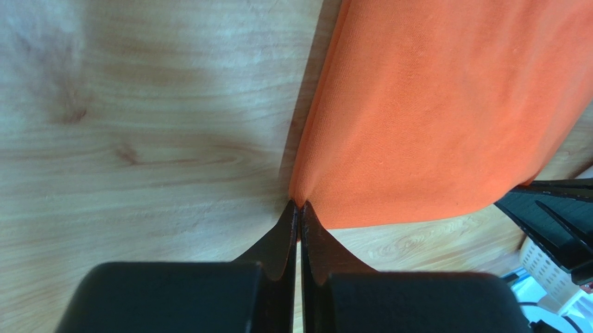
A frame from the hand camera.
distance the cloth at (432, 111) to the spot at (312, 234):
95 mm
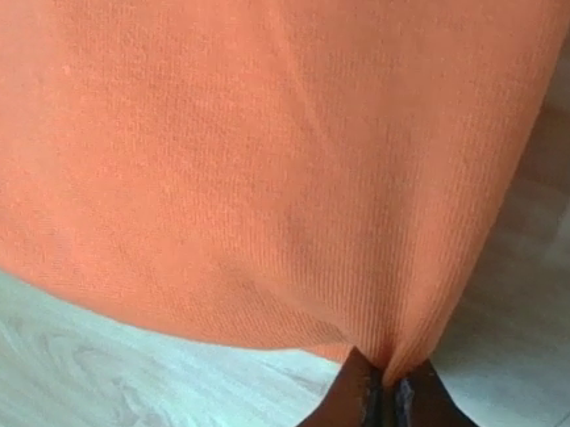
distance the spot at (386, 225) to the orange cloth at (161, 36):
45 mm
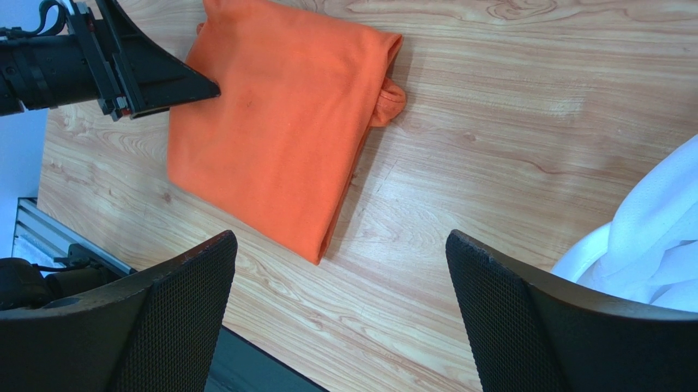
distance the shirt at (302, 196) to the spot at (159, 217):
253 mm
